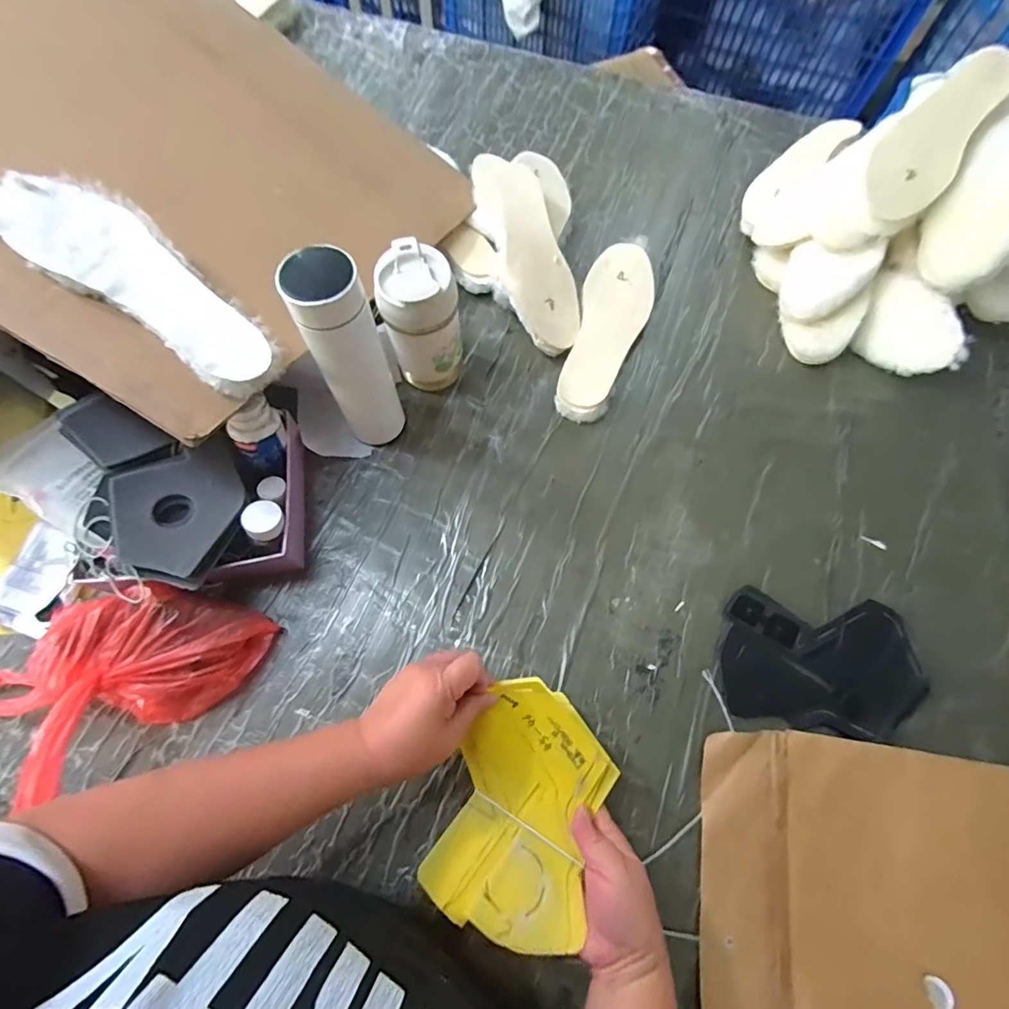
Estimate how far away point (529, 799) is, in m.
0.395
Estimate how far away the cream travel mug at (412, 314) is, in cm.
57.4
